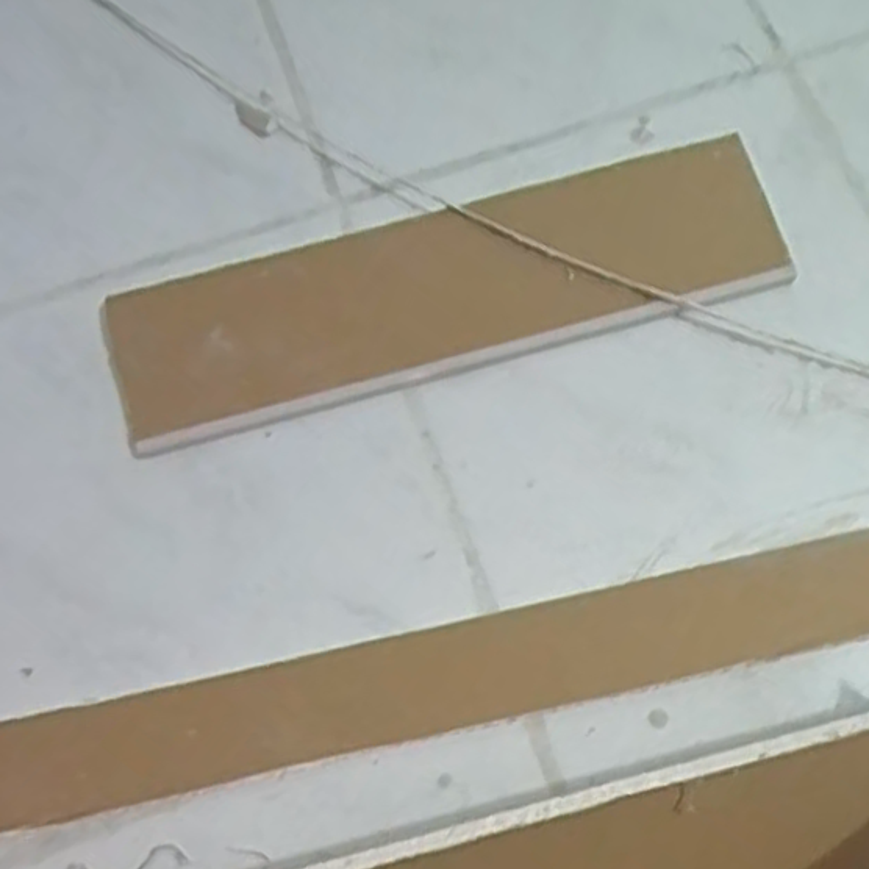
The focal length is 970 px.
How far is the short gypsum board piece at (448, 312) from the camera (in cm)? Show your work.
Edges: (113, 378), (769, 202)
True span ≈ 39.6 cm
Apparent span = sqrt((769 - 113)^2 + (378 - 202)^2) = 679 px
Depth = focal length * true span / apparent span = 970 * 39.6 / 679 = 56.6 cm
